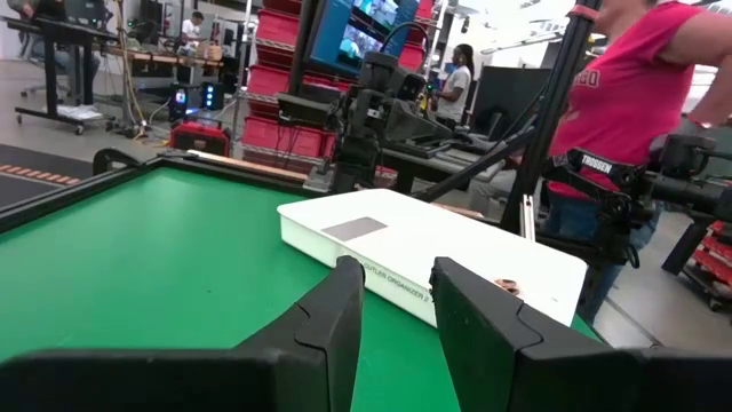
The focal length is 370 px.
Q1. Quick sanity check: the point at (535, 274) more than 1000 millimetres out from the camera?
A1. no

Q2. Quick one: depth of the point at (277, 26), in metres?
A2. approx. 2.751 metres

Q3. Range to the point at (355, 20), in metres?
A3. approx. 1.549 metres

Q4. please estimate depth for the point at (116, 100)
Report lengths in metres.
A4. approx. 3.934 metres

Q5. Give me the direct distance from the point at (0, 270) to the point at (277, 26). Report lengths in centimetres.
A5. approx. 281.5 centimetres

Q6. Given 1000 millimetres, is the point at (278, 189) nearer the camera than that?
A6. yes

